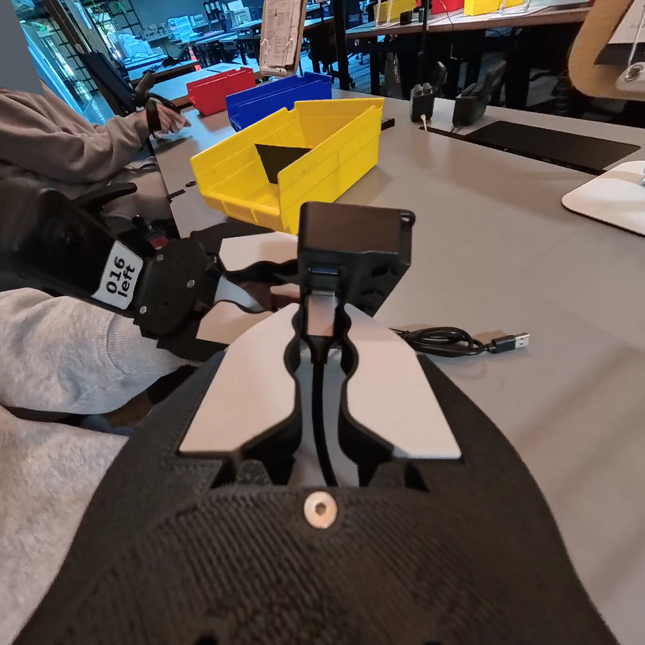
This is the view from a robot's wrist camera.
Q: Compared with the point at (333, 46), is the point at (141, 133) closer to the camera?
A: Yep
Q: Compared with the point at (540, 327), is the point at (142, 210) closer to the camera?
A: Nope
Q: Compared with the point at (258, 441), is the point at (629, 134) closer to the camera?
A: Nope
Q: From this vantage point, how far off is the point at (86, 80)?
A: Somewhere near 4852 mm.
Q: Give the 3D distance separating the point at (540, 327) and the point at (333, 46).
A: Close to 4634 mm.
